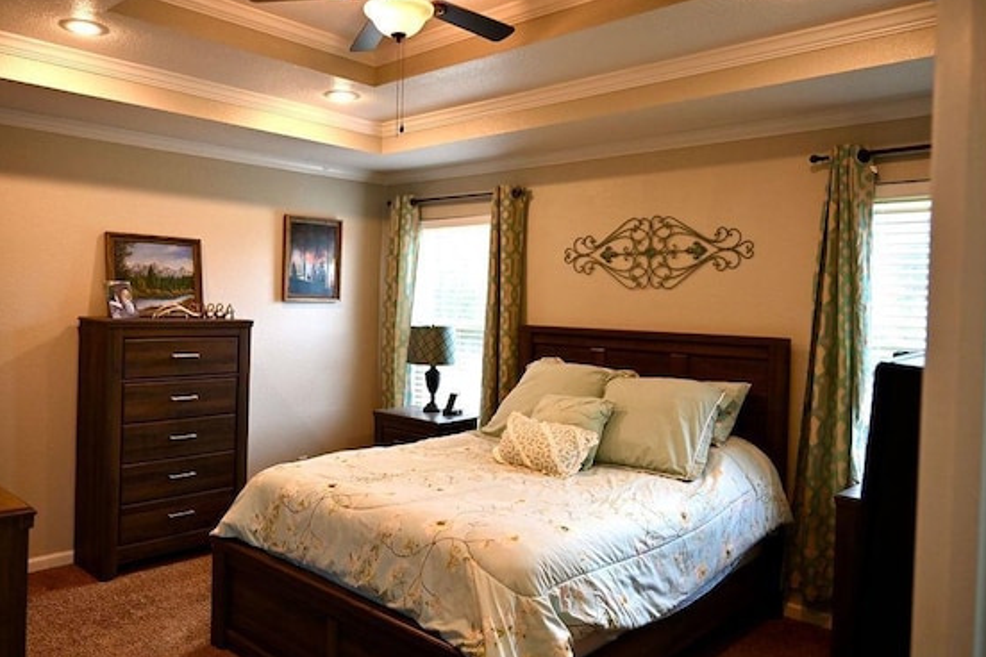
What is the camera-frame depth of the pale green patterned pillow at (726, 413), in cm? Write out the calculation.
Opposite edges: (719, 381), (719, 445)
True size across the view ≈ 30.4 cm
Apparent size = 445 − 381 = 64 px
Focal length ≈ 740 px
Depth = focal length × true size / apparent size = 740 × 30.4 / 64 = 351.5 cm
